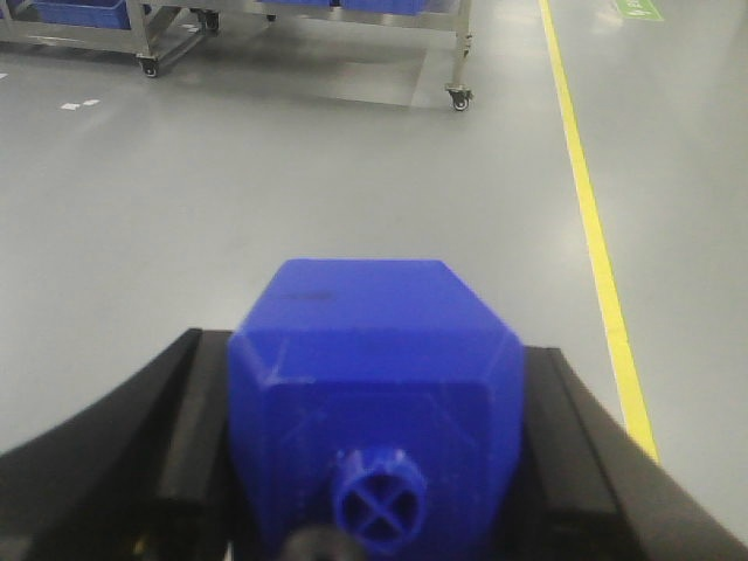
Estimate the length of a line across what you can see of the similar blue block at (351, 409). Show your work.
Actual span ≈ 4.3 cm
Edges: (230, 409), (521, 411)
Span in the image = √((521 - 230)² + (411 - 409)²) = 291 px
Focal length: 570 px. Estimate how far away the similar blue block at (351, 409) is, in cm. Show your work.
Depth = focal length × actual span / span in the image = 570 × 4.3 / 291 = 8.4 cm
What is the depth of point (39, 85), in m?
2.61
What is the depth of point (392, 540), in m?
0.08
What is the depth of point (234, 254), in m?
1.71
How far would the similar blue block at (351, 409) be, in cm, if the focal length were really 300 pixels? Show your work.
Depth = focal length × actual span / span in the image = 300 × 4.3 / 291 = 4.4 cm
